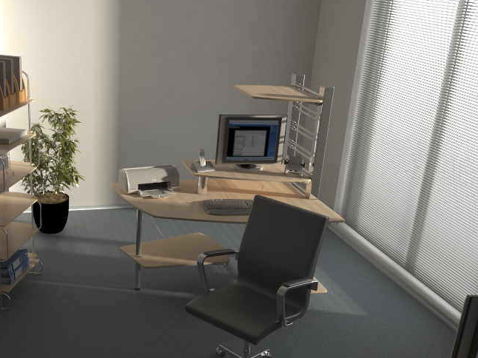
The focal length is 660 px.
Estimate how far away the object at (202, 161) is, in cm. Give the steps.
Edge pixels: (202, 148), (202, 172)
Physical size ≈ 17.5 cm
Size in the image = 172 - 148 = 24 px
Distance from the camera = focal length × physical size / size in the image = 660 × 17.5 / 24 = 481.2 cm
